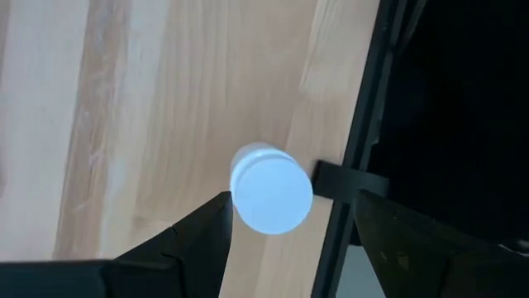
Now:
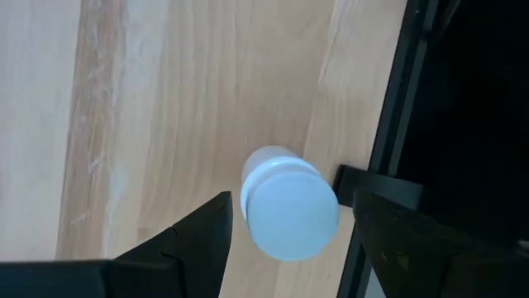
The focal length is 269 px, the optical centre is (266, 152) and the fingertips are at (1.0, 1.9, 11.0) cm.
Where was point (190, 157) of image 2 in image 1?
[184, 152]
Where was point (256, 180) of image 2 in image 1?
[242, 168]
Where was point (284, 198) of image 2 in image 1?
[267, 182]
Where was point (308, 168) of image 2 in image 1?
[288, 158]
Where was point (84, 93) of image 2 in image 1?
[89, 92]
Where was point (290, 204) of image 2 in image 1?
[272, 186]
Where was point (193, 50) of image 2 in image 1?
[189, 58]
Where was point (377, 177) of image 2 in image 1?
[350, 171]
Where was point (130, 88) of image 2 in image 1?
[130, 88]
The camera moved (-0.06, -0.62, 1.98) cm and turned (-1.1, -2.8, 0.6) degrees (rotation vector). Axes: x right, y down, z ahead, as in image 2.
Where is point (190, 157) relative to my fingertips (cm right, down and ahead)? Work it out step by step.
Match in image 1: (184, 152)
Lens distortion: small
Without the rotation = (184, 152) rotated by (1.1, 2.8, -0.6) degrees = (198, 148)
Disparity in y = 148 - 157 = -9 px, too small to triangulate
Estimated depth ≈ 16.0 cm
Right of the camera = (x - centre x) · depth / focal length = (190 - 266) · 16.0 / 269 = -4.5 cm
Down from the camera = (y - centre y) · depth / focal length = (157 - 152) · 16.0 / 269 = 0.3 cm
Offset = (right, down, depth) - fingertips = (-4.5, 0.3, 16.0) - (1.0, 1.9, 11.0) = (-5.5, -1.6, 5.0) cm
Is that point where the fingertips would close? no
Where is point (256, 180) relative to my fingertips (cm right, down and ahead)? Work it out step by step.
Match in image 1: (242, 168)
Lens distortion: small
Without the rotation = (242, 168) rotated by (1.1, 2.8, -0.6) degrees = (255, 163)
Disparity in y = 163 - 180 = -17 px
Pixels from centre = 163 - 152 = 11 px
Depth = (focal length · move down - pixels from centre · move ahead) / disparity = (269 · (-0.62) - 11 · 1.98) / (-17) = (-166.78 - 21.78) / (-17) = -188.56 / (-17) = 11.1 cm
Right of the camera = (x - centre x) · depth / focal length = (256 - 266) · 11.1 / 269 = -0.4 cm
Down from the camera = (y - centre y) · depth / focal length = (180 - 152) · 11.1 / 269 = 1.2 cm
Offset = (right, down, depth) - fingertips = (-0.4, 1.2, 11.1) - (1.0, 1.9, 11.0) = (-1.4, -0.7, 0.1) cm
Is that point where the fingertips would close? yes
